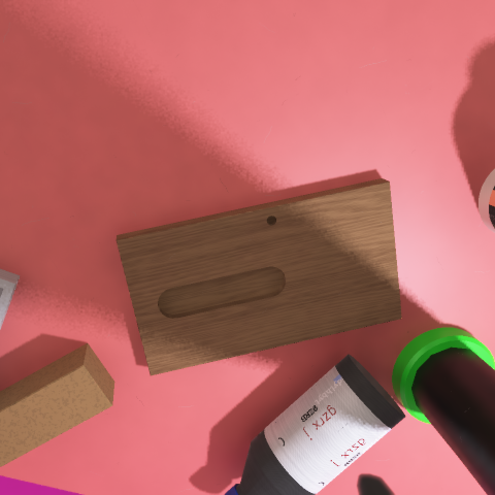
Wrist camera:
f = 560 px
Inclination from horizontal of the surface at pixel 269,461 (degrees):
55 deg
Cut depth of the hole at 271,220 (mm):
5 mm
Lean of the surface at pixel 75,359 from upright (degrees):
0 deg
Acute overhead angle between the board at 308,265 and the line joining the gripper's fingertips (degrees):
11 deg
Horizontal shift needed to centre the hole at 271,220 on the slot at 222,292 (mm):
71 mm
